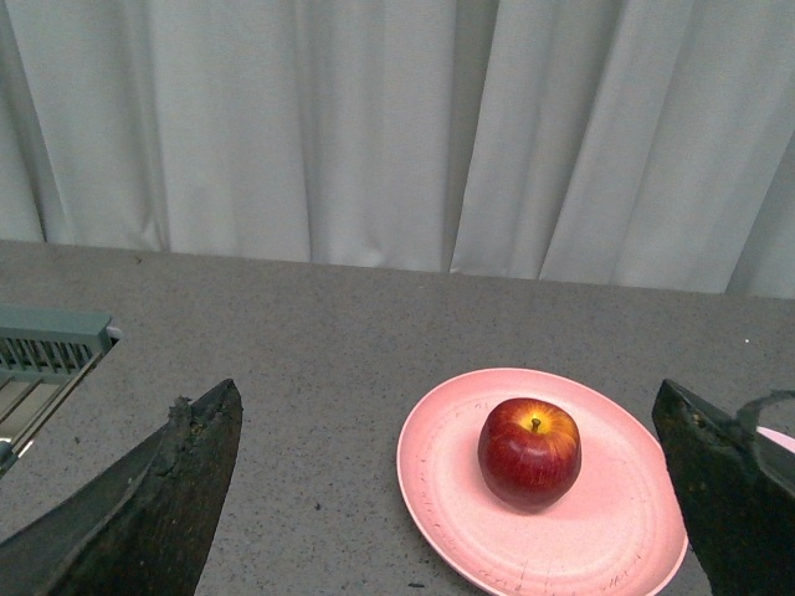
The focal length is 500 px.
<question>Say whether the arm needs to shift left or right to align with the plate @ column 611, row 539.</question>
<answer>right</answer>
<question>For the apple, what's the left/right correction for the gripper? A rough figure will do. Spell it out.</question>
<answer>eighty-five millimetres to the right</answer>
<question>How far does the hand have to reach forward to get level with the apple? A rough figure will do. Spell it out.</question>
<answer>one hundred eighty millimetres</answer>
